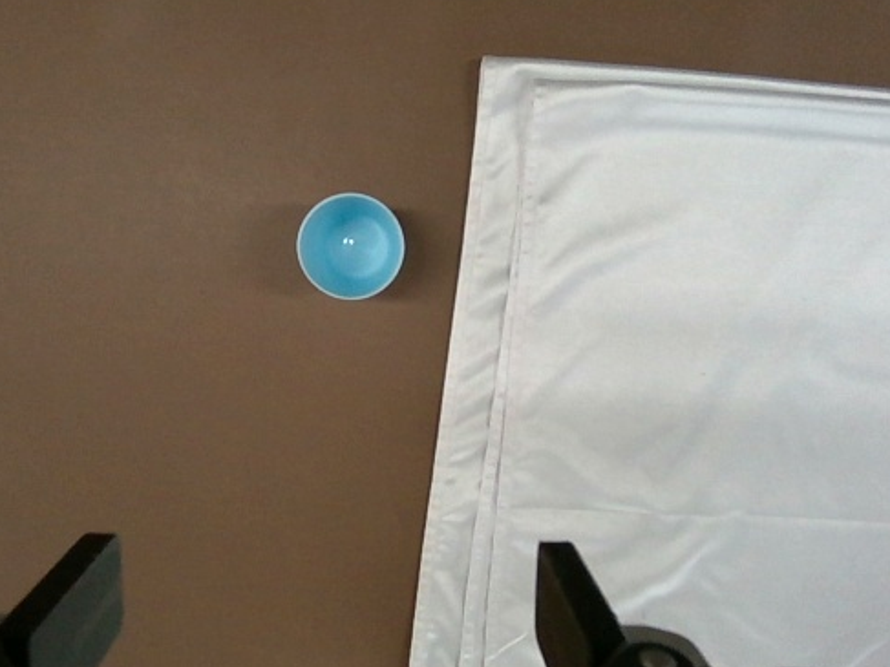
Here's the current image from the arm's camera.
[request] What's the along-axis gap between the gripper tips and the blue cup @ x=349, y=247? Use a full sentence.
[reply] Along the gripper's pointing direction, the blue cup @ x=349, y=247 lies ahead of the fingertips by 17.2 inches.
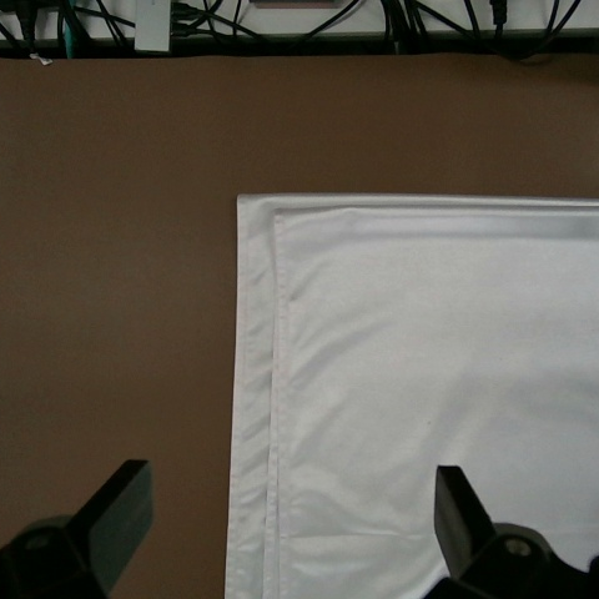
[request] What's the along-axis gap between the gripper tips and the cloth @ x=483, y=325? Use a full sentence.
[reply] Along the gripper's pointing direction, the cloth @ x=483, y=325 lies ahead of the fingertips by 14.0 inches.
